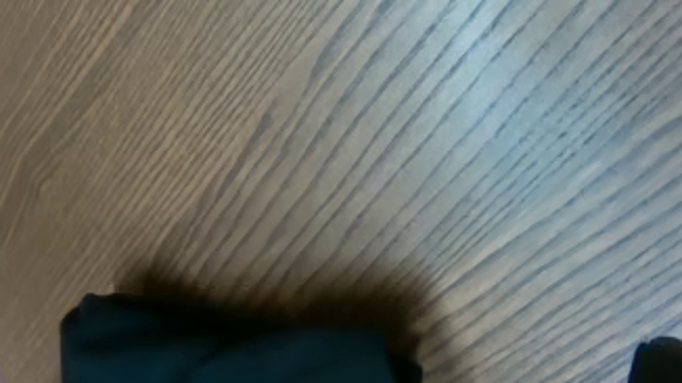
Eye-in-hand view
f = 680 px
Need to know the nearer one: the spot at (x=482, y=160) or the spot at (x=229, y=252). the spot at (x=482, y=160)
i need the depth for the spot at (x=599, y=93)
(Unit: mm) ~275 mm
I'd like the distance from the camera to the spot at (x=137, y=99). (Unit: mm) ~363 mm
How far does the spot at (x=360, y=47) lie from the point of view of this shot in mm? ~305 mm
For this image, is the spot at (x=471, y=70) less than 200 mm away from the camera? no
What's the straight distance from the spot at (x=482, y=160) over to the spot at (x=229, y=252) in mm? ~150 mm
What is the direct line distance between the spot at (x=471, y=70) and the spot at (x=360, y=47) in mm? ~51 mm
